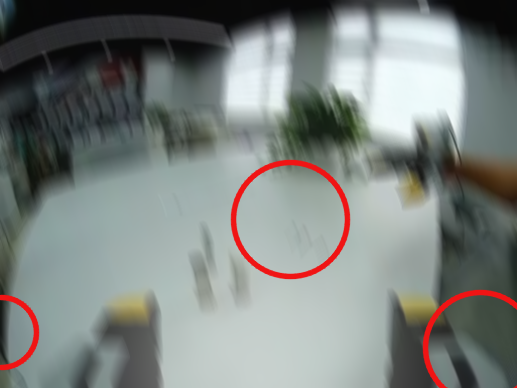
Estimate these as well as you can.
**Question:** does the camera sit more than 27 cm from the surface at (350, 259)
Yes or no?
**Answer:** yes

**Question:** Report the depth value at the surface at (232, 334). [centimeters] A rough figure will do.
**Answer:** Depth: 21 cm.

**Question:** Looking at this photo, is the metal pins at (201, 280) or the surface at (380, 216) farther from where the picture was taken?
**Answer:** I'd go with the surface at (380, 216).

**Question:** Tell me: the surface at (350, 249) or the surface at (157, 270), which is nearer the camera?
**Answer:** The surface at (157, 270), it seems.

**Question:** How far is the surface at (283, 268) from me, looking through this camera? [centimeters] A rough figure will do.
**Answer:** The depth is 33 cm.

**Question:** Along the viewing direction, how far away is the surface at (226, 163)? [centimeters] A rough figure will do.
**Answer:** The camera is 95 cm from the surface at (226, 163).

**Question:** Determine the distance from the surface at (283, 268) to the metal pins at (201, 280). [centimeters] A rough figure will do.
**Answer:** Just about 14 cm.

